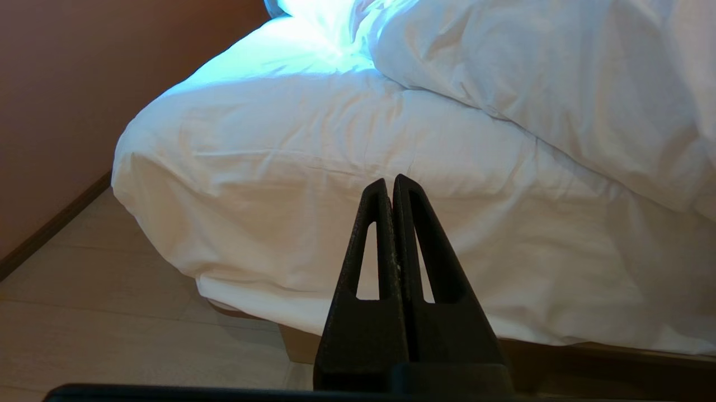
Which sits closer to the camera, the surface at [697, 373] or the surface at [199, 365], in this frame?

The surface at [697, 373] is closer.

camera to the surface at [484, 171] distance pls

Approximately 38.6 cm.

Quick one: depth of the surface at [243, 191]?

It's 44.9 cm away.

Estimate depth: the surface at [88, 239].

About 111.4 cm from the camera.

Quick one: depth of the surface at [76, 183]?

Looks like 122.3 cm.

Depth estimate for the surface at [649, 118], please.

Its depth is about 29.7 cm.

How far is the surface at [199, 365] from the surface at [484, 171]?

They're about 74.3 cm apart.

